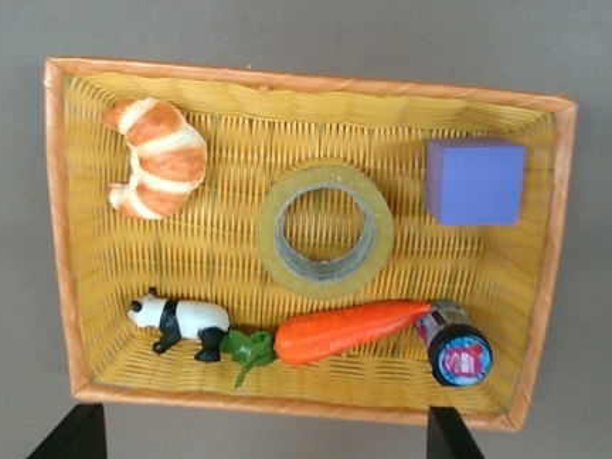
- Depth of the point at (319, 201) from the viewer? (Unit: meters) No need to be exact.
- 0.49 meters.
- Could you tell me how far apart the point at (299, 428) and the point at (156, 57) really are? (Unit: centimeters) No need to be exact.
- 38 centimeters.
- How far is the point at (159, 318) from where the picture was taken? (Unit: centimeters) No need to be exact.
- 48 centimeters.
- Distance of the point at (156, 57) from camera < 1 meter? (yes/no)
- Yes.
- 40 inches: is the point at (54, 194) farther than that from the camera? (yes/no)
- No.
